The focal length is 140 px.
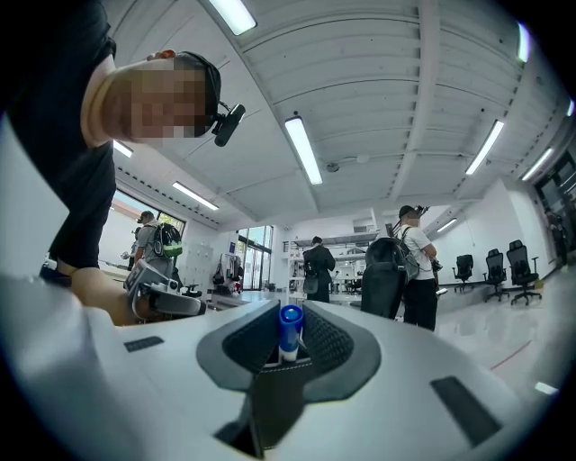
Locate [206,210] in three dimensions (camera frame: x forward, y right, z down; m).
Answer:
(3.850, -2.621, -0.695)

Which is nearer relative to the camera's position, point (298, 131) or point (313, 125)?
point (298, 131)

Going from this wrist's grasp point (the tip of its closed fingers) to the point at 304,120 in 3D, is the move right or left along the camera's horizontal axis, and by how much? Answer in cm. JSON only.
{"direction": "right", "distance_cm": 19.6}

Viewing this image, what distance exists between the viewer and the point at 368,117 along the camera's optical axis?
1.325 meters

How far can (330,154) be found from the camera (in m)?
1.991

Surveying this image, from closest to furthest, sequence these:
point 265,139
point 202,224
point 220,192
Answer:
point 265,139 → point 220,192 → point 202,224

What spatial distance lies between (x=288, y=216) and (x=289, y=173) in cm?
158.0

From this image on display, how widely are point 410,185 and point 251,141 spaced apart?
330.7cm

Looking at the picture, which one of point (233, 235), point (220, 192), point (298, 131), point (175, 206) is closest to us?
point (298, 131)

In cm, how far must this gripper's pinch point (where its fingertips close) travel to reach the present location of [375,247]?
69.2

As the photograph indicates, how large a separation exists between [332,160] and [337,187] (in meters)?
0.777

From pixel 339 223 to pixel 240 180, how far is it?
4731mm

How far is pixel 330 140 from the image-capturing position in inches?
69.20

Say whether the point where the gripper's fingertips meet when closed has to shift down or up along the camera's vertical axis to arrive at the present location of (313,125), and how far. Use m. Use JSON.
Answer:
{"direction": "up", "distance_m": 1.498}

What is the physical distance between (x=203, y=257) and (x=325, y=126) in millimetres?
4452

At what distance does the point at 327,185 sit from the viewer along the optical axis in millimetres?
2715

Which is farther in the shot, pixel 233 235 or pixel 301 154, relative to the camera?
pixel 233 235

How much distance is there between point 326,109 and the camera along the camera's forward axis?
4.337 ft

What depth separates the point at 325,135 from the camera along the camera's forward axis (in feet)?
5.508

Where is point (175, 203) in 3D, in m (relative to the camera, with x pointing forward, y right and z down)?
(3.341, -3.470, -0.886)

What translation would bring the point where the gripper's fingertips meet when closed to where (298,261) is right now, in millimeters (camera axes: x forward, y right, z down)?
(2893, 188, 600)

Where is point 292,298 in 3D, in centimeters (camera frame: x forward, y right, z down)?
(265.8, 3.7, 136.9)

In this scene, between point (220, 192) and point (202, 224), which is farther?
point (202, 224)

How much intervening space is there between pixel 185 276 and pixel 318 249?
361.5 centimetres

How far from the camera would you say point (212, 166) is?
2.225 metres

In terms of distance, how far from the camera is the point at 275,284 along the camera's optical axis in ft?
19.110

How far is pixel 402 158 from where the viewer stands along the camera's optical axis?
179.9 cm
